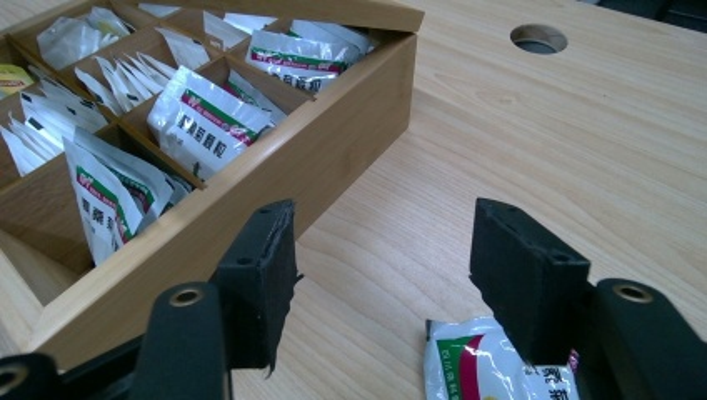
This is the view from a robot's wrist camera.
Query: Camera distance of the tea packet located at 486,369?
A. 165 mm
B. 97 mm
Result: A
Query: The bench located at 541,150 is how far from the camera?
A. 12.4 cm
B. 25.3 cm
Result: B
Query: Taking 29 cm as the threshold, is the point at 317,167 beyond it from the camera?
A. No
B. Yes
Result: A
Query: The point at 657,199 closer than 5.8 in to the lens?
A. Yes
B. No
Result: B
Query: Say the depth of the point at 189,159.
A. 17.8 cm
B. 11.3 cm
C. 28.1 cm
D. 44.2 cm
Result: A
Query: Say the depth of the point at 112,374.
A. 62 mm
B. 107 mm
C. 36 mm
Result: A
